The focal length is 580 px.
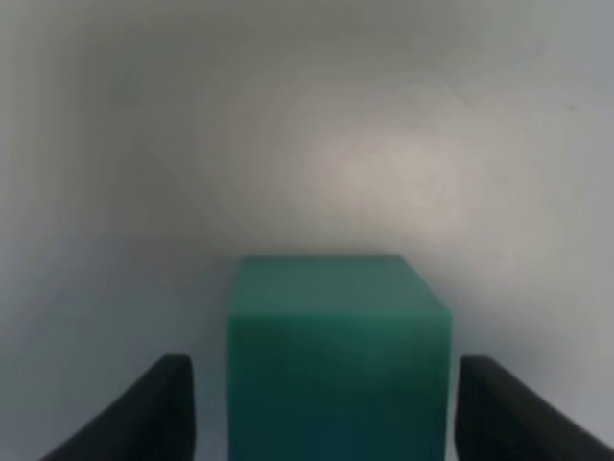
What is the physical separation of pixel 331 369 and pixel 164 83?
7.4 cm

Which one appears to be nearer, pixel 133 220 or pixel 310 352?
pixel 310 352

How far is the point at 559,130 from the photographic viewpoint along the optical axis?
139 millimetres

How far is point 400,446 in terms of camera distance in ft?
0.365

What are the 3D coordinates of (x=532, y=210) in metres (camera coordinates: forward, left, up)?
(0.143, -0.054, 0.006)

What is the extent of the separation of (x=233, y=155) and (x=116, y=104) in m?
0.028

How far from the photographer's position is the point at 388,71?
133 mm

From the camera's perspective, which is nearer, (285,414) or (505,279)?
(285,414)

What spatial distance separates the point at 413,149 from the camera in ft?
0.453

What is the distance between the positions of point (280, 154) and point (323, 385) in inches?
2.20

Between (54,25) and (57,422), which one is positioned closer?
(54,25)

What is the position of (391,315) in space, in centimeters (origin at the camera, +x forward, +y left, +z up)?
(10.7, -1.5, -1.5)

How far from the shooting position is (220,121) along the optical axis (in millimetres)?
135

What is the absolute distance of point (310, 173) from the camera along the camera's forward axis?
138 millimetres

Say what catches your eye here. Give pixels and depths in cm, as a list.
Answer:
- teal cube [338,355]: 10.8 cm

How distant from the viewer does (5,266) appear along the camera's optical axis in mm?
141

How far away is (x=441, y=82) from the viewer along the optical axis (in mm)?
135
